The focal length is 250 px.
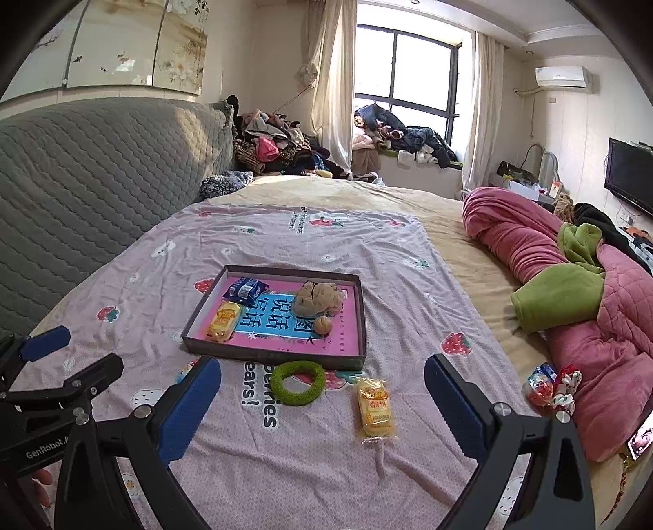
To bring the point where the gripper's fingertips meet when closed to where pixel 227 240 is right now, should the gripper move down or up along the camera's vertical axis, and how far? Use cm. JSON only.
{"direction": "up", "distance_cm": 16.4}

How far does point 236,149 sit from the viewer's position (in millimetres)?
1582

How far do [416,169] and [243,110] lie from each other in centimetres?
200.0

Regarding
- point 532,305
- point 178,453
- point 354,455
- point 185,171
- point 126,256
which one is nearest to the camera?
point 178,453

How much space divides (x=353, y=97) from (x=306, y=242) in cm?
227.7

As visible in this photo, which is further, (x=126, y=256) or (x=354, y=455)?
(x=126, y=256)

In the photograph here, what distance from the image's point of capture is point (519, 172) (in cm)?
215.2

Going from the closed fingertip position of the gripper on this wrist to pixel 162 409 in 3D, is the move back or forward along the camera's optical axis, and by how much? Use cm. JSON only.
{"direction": "back", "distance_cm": 6.3}

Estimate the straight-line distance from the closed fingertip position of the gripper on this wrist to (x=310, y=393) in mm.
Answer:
210

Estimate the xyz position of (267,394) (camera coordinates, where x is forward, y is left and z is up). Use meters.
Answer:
(0.321, 0.079, -0.153)

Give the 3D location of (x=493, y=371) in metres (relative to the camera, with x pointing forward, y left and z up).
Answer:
(0.352, -0.300, -0.153)

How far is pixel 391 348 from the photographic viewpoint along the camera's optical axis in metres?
0.410

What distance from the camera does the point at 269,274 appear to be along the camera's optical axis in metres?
0.546

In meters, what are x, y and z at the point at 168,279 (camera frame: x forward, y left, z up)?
(0.521, 0.375, 0.014)

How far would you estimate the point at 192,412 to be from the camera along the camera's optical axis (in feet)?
0.261

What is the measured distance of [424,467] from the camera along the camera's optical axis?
0.739 feet

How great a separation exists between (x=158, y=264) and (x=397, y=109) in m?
3.421

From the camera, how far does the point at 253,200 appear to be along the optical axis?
1080mm

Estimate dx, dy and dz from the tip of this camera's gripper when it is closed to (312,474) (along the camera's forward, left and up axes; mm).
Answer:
(93, 15, -176)

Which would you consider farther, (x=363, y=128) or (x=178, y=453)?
(x=363, y=128)

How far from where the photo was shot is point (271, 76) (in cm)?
194.5

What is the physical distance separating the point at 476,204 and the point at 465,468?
2.894 ft

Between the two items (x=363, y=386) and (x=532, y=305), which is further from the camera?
(x=532, y=305)

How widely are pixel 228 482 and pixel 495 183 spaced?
342.6 cm

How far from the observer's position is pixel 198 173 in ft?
3.684

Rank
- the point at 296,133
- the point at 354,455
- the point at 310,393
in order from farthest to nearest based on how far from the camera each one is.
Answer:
the point at 296,133, the point at 310,393, the point at 354,455

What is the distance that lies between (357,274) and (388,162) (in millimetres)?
2448
